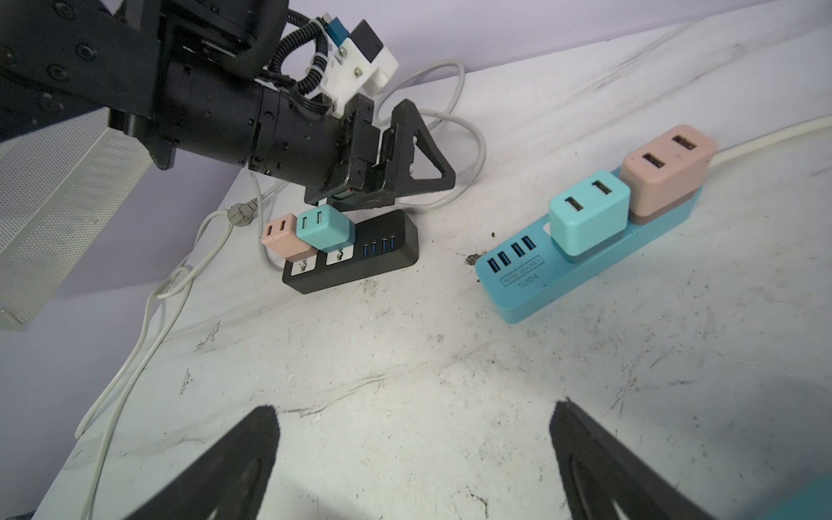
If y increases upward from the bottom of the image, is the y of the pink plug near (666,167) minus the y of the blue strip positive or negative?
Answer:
positive
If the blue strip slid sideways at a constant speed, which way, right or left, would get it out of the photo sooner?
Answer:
right
